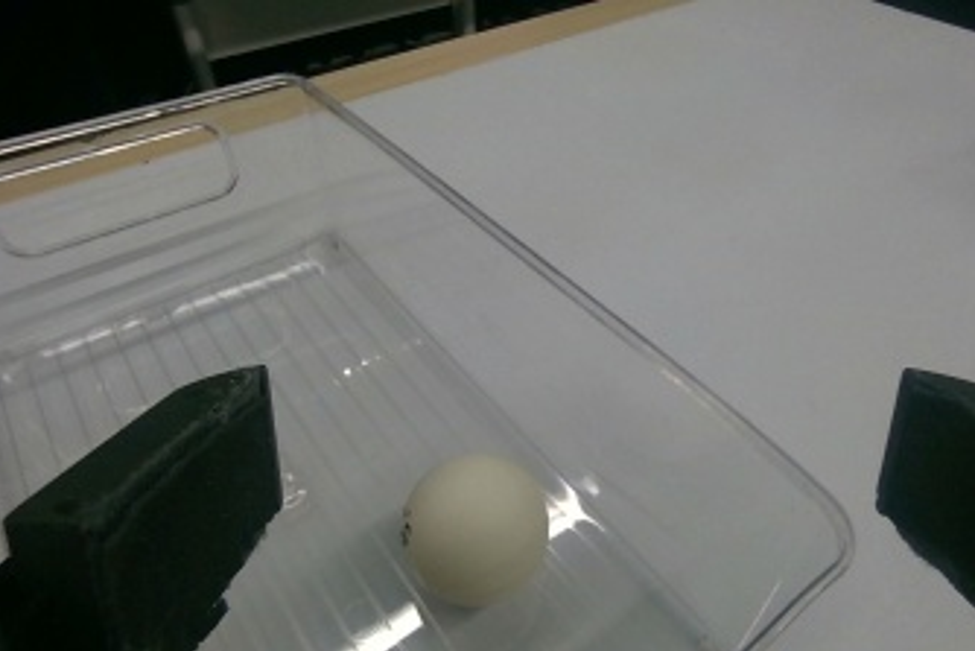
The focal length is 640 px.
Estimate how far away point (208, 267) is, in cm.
29.2
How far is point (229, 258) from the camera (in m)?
0.30
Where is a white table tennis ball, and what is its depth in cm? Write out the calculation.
Pixel: (477, 512)
Endpoints: (412, 561), (540, 497)
Size in the image = sqrt((540 - 412)**2 + (561 - 497)**2) = 143 px
Physical size ~ 3.7 cm
Distance from the camera = focal length * physical size / size in the image = 640 * 3.7 / 143 = 16.6 cm
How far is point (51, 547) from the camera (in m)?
0.05
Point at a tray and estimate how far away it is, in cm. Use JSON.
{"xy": [310, 264], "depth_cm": 29.5}
